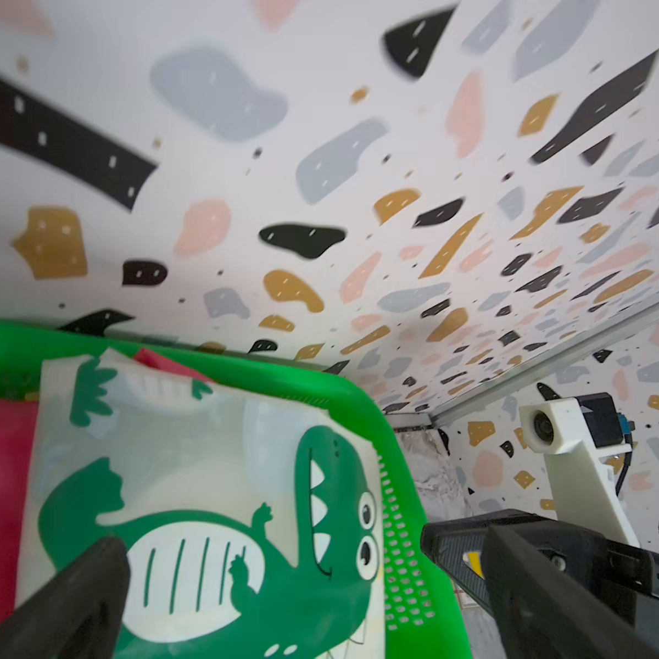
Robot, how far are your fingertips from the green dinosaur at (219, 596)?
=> 3.9 in
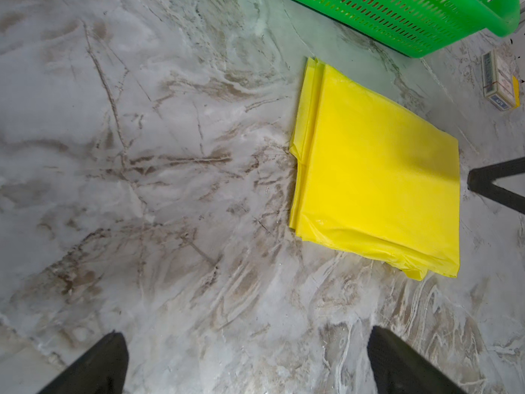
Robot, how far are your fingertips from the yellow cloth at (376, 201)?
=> 8.3 in
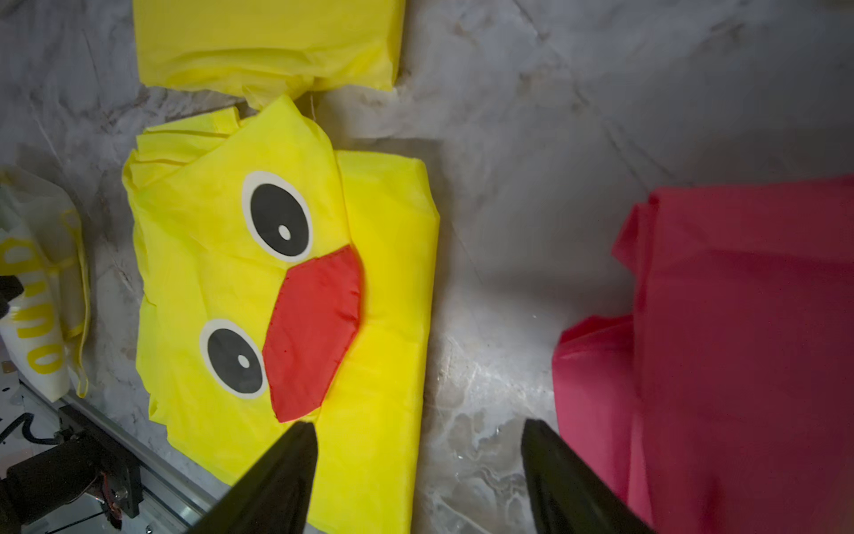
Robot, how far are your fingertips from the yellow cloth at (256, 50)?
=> 8.0 in
